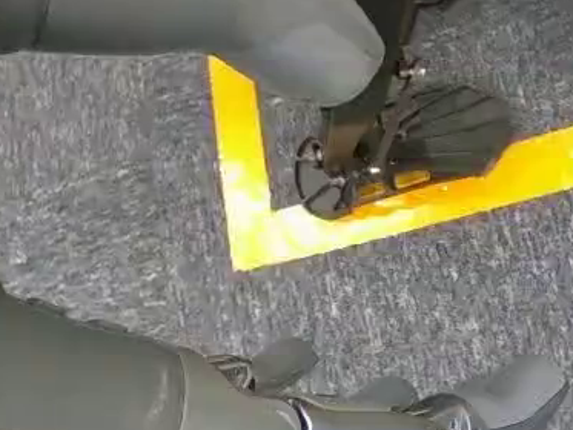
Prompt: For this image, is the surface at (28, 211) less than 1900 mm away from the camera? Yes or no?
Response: yes

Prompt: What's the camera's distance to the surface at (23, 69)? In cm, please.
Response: The depth is 107.0 cm.

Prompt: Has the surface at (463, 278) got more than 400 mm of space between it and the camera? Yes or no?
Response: yes

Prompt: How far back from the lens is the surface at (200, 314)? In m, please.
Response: It's 0.845 m away.

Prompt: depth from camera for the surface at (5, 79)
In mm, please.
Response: 1085 mm or so.

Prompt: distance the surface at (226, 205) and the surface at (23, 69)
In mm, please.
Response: That's roughly 439 mm.

